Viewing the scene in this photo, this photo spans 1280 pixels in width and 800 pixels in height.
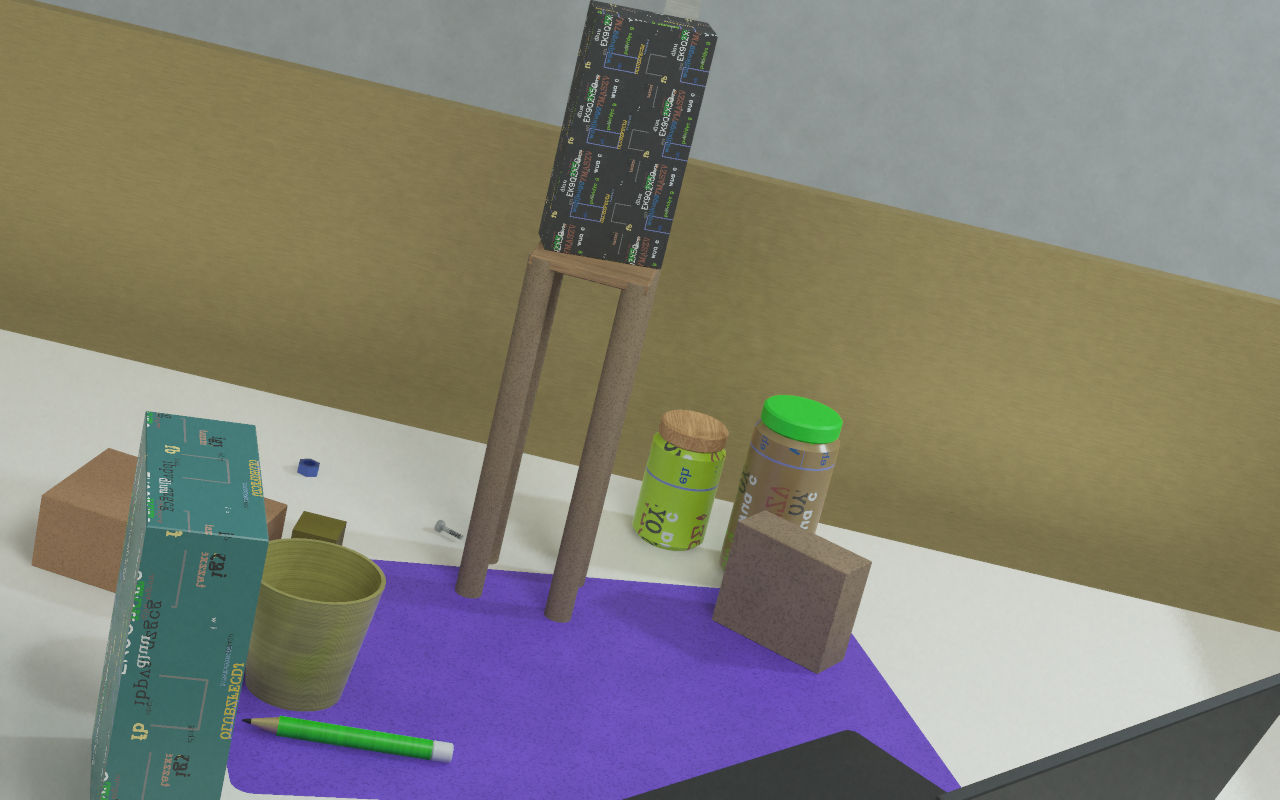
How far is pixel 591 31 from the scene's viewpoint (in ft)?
5.113

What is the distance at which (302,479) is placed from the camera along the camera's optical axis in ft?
5.939

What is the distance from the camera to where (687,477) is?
181.6cm

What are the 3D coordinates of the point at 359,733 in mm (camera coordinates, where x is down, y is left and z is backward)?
(211, 178, -1444)

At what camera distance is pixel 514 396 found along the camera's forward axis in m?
1.626

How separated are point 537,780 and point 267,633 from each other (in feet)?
0.645

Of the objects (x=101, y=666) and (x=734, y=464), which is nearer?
(x=101, y=666)

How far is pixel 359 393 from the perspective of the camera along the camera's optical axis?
205.1cm

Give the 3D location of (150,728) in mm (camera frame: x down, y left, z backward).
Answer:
(177, 263, -1225)

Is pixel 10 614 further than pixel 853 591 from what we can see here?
No

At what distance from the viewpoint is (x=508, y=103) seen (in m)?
4.485

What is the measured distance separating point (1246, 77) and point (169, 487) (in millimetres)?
3097

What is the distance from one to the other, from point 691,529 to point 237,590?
682mm

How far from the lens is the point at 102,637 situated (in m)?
1.507

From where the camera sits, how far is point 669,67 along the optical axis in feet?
5.154

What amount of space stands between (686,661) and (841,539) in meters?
0.320

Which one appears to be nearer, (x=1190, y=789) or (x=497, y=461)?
(x=1190, y=789)
